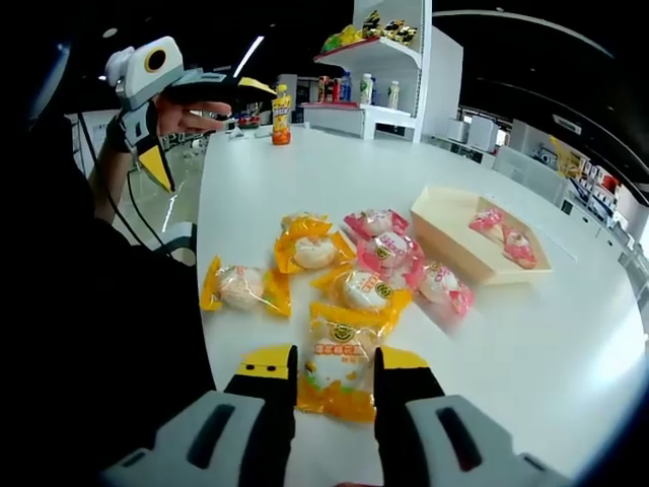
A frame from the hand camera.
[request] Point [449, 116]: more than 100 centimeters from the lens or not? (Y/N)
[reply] Y
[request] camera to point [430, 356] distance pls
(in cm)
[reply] 12.1 centimeters
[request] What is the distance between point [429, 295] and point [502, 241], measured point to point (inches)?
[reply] 7.4 inches
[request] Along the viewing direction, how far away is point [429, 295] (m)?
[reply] 0.151 meters
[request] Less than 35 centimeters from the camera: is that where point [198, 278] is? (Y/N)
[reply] Y
